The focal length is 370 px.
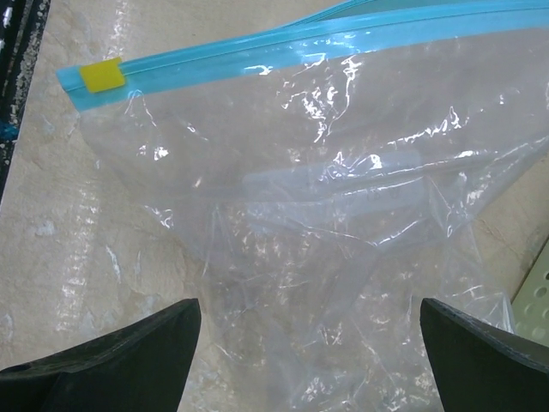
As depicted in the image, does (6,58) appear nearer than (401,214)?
No

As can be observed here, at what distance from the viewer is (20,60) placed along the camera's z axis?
22.4 cm

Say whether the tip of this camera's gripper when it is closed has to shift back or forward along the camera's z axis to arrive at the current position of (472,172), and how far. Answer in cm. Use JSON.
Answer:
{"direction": "forward", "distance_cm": 2.3}

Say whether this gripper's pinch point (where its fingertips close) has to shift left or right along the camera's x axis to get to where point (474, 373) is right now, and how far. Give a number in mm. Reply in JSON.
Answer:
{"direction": "right", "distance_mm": 38}

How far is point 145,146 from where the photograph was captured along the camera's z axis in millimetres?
160

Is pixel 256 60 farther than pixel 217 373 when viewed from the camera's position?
No

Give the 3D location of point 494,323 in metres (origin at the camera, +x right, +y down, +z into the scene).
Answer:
(0.132, 0.071, 0.209)

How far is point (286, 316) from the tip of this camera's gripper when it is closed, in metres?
0.095

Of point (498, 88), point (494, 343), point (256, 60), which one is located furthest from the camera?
point (498, 88)

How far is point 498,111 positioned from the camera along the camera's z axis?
16.4 centimetres

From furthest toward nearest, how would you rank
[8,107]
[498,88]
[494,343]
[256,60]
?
[8,107] → [498,88] → [256,60] → [494,343]

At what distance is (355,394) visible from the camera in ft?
0.778

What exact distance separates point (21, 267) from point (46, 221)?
2.8cm

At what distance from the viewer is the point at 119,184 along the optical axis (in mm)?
229

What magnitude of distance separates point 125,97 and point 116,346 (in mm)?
98

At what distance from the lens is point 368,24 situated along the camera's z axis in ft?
0.454

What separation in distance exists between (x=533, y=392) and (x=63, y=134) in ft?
0.805

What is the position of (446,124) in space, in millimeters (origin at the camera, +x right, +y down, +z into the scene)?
(77, -37, 160)

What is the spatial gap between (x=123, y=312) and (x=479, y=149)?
21.0 centimetres

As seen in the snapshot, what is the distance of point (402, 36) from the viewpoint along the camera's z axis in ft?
0.472

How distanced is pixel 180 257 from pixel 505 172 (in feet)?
0.609

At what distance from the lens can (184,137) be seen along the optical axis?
0.160 meters

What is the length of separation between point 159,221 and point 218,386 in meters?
0.106

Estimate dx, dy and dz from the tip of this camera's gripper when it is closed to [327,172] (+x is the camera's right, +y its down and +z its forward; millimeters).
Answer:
(10, -52, 18)

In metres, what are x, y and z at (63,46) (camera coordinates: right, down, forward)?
(-0.121, -0.092, 0.229)

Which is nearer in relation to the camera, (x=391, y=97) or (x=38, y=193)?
(x=391, y=97)

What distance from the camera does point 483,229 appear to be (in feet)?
0.865
